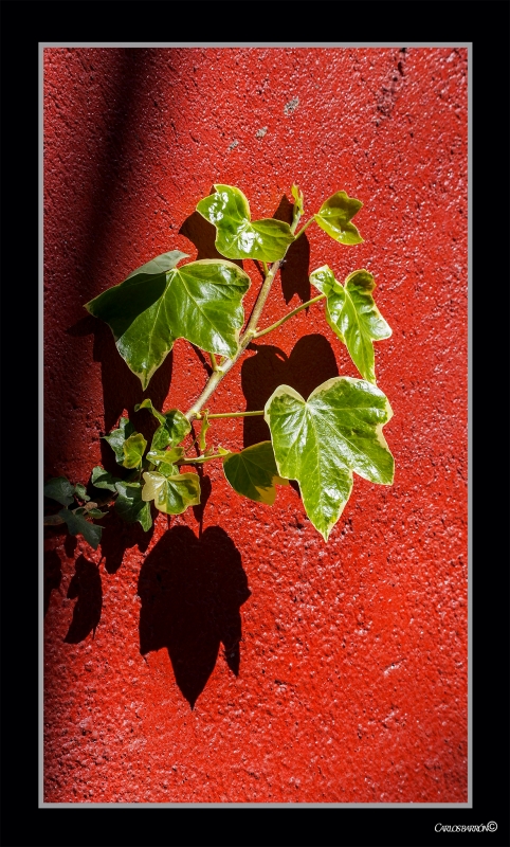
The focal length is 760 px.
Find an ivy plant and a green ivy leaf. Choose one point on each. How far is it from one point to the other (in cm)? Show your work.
Ivy plant: at (225, 337), depth ≈ 35.5 cm
Green ivy leaf: at (174, 309), depth ≈ 35.9 cm
Difference across the image ≈ 2.8 cm
Depth difference = 35.9 − 35.5 = 0.4 cm
Straight-line distance = √(difference across the image² + depth difference²) = √(2.8² + 0.4²) = 2.8 cm
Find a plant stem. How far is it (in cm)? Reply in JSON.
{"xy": [246, 335], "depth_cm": 39.3}
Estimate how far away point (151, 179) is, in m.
0.401
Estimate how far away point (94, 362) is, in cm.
39.5
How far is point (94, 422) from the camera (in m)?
0.397
